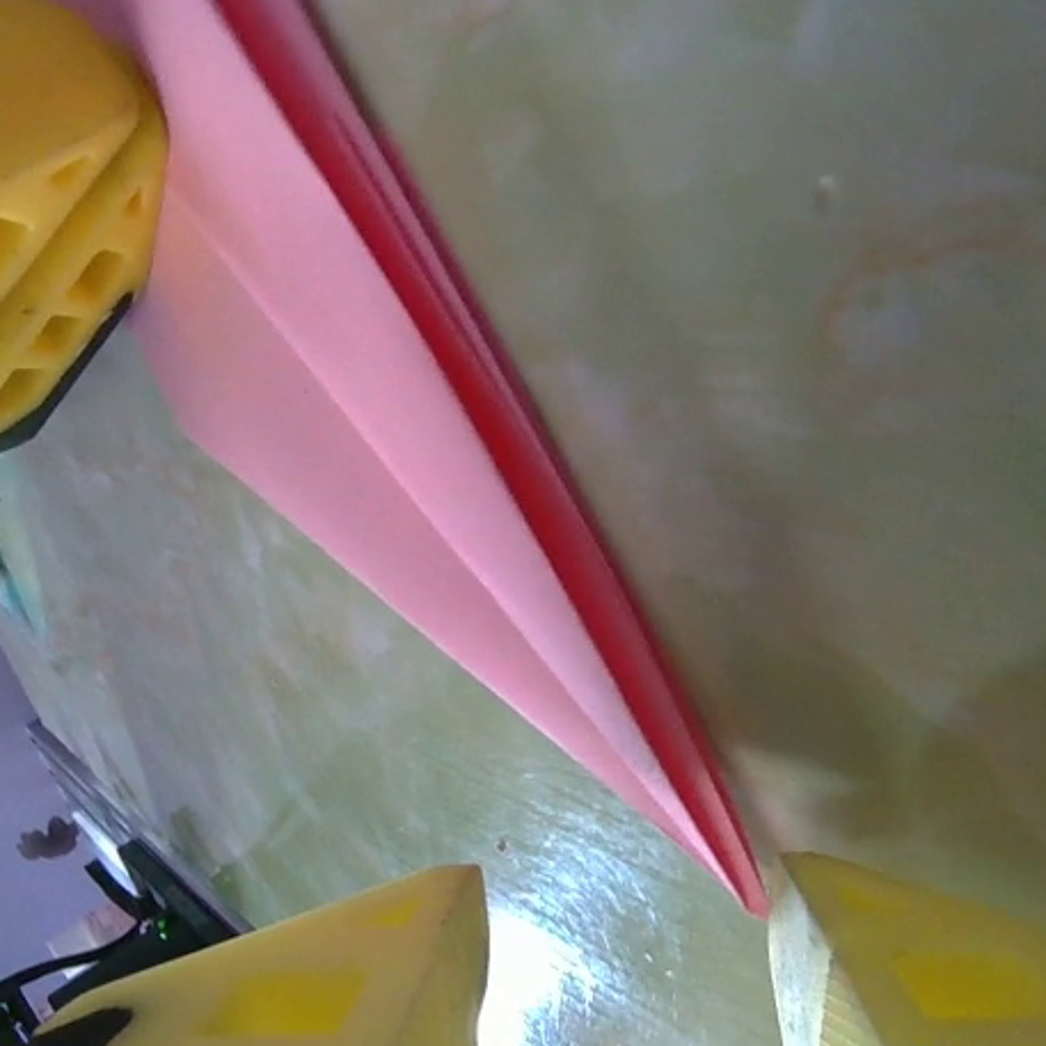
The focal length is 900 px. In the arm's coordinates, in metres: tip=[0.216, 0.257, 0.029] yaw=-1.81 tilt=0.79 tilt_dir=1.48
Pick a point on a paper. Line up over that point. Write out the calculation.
Paper: pixel (296, 367)
Going straight down, the gripper lands at: (720, 818)
Error right in the image ≈ -0.076 m
Error up in the image ≈ 0.038 m
Image right, in the arm's axes = (cos(yaw), sin(yaw)) = (cos(-1.81), sin(-1.81)) = (-0.237, -0.972)
Image up, in the arm's axes = (-sin(yaw), cos(yaw)) = (0.972, -0.237)
Move = error right * image right + error up * image up = -0.076 * (-0.237, -0.972) + 0.038 * (0.972, -0.237) = (0.055, 0.065) m
New position = tip + move = (0.216, 0.257) + (0.055, 0.065) = (0.271, 0.322) m
Length of the move = sqrt(0.055^2 + 0.065^2) = 0.085 m
Already lined up (within 0.02 m)? 0.085 >= 0.02, so no
